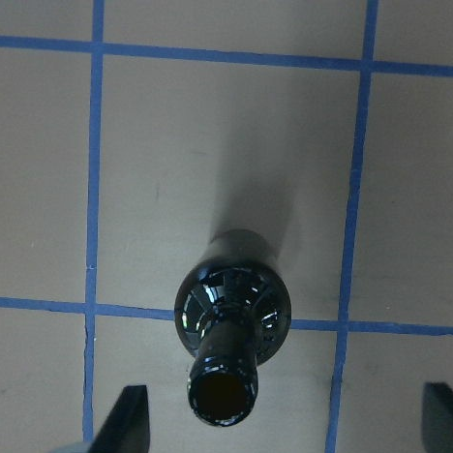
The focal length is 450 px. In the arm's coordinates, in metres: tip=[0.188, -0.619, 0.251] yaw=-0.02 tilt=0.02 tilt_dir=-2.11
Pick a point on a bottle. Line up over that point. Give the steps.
Bottle: pixel (232, 299)
Going straight down, the gripper lands at: (271, 312)
Error right in the picture ≈ -0.021 m
Error up in the picture ≈ 0.009 m
Picture right, in the arm's axes = (cos(yaw), sin(yaw)) = (cos(-0.02), sin(-0.02)) = (1.000, -0.020)
Picture up, in the arm's axes = (-sin(yaw), cos(yaw)) = (0.020, 1.000)
Move = error right * picture right + error up * picture up = -0.021 * (1.000, -0.020) + 0.009 * (0.020, 1.000) = (-0.021, 0.009) m
Target = tip + move = (0.188, -0.619) + (-0.021, 0.009) = (0.167, -0.610) m
Distance to move = sqrt((-0.021)^2 + 0.009^2) = 0.023 m
Lined up before the move (within 0.02 m)? 0.023 >= 0.02, so no
